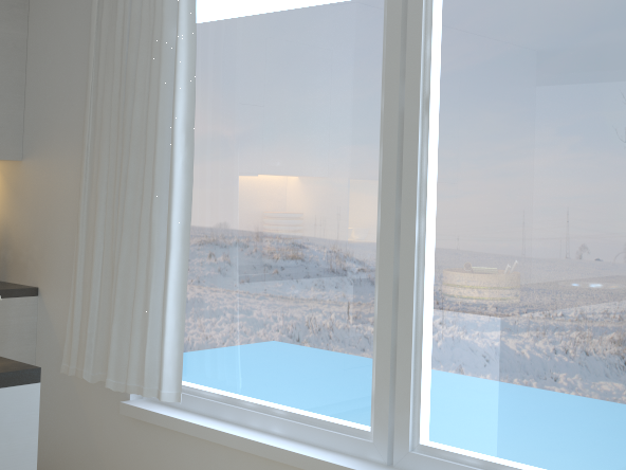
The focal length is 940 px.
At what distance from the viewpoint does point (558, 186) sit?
2.72 meters

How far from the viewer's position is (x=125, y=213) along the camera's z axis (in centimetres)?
386

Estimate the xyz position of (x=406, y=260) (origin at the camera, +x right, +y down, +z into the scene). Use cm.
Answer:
(31, 8, 308)

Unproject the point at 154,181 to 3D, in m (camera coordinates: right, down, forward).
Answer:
(-0.63, -0.21, 3.75)

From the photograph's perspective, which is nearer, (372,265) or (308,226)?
(372,265)

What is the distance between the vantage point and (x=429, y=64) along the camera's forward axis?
3023 millimetres

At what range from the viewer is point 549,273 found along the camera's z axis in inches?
108

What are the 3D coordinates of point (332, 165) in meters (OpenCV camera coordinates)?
(0.07, -0.25, 3.35)

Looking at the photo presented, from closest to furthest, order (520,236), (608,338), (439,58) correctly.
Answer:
(608,338) → (520,236) → (439,58)

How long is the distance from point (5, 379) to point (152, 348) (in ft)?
4.22

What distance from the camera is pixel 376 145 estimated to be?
10.5 ft

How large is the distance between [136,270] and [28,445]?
4.46 feet

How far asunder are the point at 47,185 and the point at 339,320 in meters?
1.87

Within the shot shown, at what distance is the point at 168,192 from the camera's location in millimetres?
3785

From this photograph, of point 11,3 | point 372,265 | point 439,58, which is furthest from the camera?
point 11,3

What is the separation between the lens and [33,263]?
180 inches

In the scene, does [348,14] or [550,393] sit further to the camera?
[348,14]

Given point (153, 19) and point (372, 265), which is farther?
point (153, 19)

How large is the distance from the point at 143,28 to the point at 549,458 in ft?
7.60

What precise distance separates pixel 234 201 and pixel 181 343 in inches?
23.2

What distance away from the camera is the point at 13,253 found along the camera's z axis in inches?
186

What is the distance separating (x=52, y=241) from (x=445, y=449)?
7.50 ft

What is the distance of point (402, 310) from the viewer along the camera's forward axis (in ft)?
10.1
